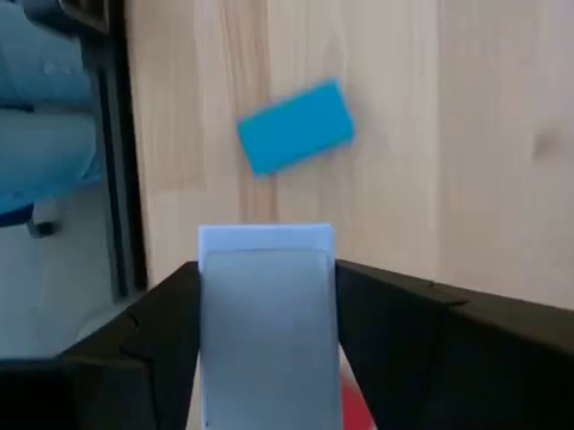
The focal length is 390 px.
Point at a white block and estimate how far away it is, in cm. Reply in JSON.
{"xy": [268, 313], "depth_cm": 9.2}
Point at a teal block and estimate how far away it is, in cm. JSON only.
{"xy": [297, 126], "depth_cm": 22.1}
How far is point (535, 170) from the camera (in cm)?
20.7
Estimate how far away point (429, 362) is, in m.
0.061
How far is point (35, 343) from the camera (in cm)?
119.7
